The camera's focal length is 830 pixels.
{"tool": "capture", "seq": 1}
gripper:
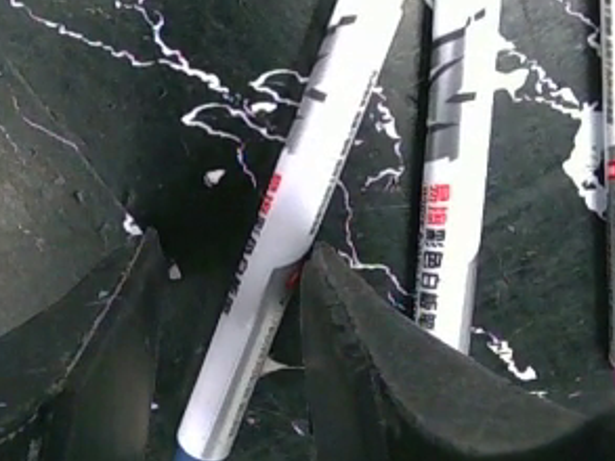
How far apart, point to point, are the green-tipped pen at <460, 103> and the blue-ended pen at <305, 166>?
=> 2.6 centimetres
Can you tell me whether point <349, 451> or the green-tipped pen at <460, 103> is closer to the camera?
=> point <349, 451>
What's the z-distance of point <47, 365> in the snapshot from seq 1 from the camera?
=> 8.6 centimetres
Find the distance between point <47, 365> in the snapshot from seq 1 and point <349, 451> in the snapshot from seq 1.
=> 3.2 centimetres
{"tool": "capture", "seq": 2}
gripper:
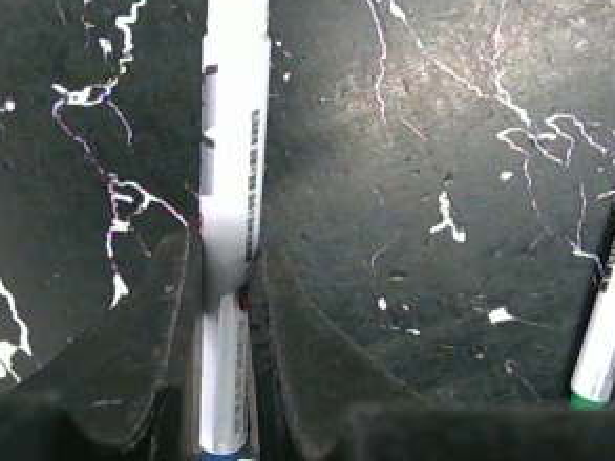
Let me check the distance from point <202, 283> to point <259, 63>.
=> 3.5 centimetres
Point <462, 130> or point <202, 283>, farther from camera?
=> point <462, 130>
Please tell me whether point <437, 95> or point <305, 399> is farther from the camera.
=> point <437, 95>
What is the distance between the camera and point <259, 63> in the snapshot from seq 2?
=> 11.8 centimetres
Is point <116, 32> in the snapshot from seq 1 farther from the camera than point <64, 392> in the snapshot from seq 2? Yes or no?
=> yes
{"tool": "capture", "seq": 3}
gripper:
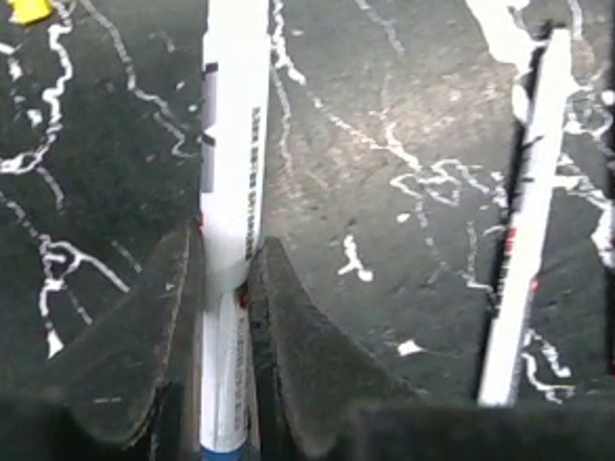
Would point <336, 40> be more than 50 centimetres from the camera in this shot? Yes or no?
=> no
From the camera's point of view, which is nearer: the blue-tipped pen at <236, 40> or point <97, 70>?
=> the blue-tipped pen at <236, 40>
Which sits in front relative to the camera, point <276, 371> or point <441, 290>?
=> point <276, 371>
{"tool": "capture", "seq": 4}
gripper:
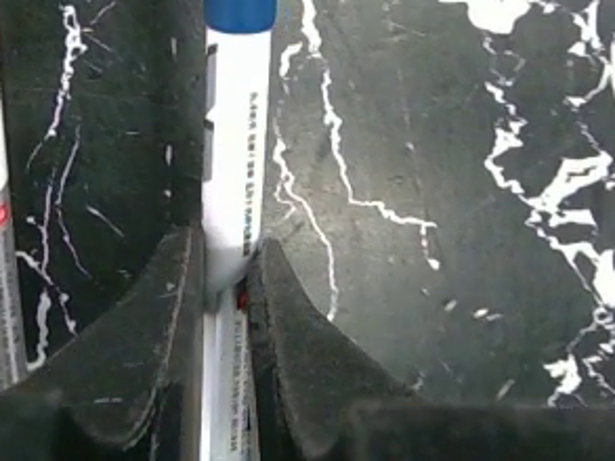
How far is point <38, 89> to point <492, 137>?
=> 9.8 centimetres
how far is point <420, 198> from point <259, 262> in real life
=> 7.1 centimetres
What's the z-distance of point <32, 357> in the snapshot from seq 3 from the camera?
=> 25.1 centimetres
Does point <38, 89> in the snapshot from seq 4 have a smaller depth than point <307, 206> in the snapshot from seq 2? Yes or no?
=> yes
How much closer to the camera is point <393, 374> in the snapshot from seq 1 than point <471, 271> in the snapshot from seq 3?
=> 17.7 centimetres
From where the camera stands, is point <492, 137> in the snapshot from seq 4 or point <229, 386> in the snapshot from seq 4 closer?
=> point <229, 386> in the snapshot from seq 4
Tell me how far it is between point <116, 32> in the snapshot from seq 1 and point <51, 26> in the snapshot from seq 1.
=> 1.0 centimetres
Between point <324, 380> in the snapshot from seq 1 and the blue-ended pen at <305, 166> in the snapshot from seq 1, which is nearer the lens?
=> point <324, 380> in the snapshot from seq 1
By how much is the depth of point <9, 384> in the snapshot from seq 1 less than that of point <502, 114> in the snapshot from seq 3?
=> 17.0 centimetres
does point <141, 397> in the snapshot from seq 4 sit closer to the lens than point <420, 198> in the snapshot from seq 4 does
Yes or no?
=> yes
